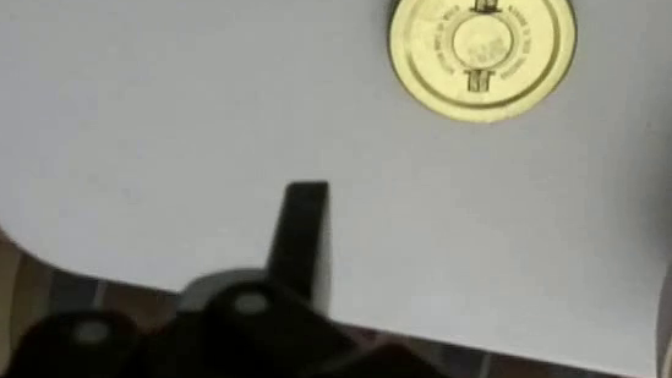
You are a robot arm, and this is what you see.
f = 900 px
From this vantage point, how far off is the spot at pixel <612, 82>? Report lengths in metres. Around 0.322 m
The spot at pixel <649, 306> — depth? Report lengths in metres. Around 0.381 m
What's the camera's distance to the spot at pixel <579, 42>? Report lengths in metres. Around 0.314 m
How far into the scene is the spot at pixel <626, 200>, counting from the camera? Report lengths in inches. Around 13.8 in
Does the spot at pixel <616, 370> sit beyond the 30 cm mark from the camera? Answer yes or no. Yes
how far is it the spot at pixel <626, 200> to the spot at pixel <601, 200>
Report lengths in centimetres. Around 1.0 cm
